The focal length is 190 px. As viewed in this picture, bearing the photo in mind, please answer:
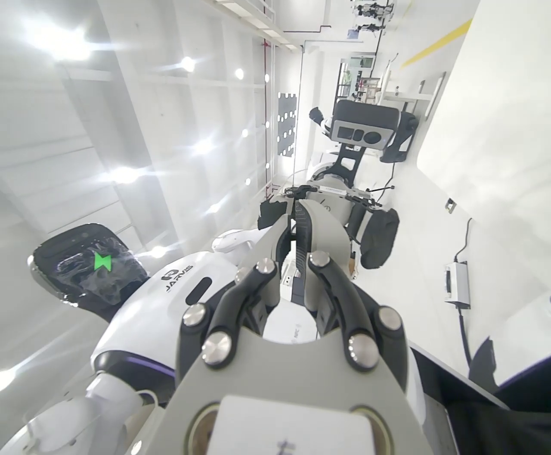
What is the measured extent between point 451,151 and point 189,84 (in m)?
6.402

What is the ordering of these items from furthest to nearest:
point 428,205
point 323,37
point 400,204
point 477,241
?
point 323,37, point 400,204, point 428,205, point 477,241

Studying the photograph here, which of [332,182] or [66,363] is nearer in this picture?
[332,182]

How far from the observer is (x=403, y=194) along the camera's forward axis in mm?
2608

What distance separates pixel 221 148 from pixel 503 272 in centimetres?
671.3

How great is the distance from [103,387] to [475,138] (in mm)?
788

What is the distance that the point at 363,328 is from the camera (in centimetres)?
6.6

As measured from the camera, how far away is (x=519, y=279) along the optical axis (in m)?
0.894

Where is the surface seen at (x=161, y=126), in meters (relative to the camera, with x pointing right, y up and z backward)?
(-3.287, 2.181, -4.819)

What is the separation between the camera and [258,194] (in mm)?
8079

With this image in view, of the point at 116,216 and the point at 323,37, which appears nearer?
the point at 116,216

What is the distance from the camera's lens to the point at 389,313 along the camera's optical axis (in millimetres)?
76

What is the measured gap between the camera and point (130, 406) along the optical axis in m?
0.326

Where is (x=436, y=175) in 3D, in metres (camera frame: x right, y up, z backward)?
(0.359, 0.093, -0.476)

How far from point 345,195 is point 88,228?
65.6cm

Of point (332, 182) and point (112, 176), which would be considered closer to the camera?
point (332, 182)

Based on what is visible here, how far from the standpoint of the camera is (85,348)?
3.166 metres

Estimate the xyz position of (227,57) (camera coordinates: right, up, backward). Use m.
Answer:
(-1.970, 4.789, -5.904)

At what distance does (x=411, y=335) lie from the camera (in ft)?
5.620

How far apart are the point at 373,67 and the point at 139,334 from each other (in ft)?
26.388

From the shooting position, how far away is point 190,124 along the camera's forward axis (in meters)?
5.391

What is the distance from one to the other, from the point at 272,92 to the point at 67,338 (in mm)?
8499

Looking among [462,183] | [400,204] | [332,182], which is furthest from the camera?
[400,204]
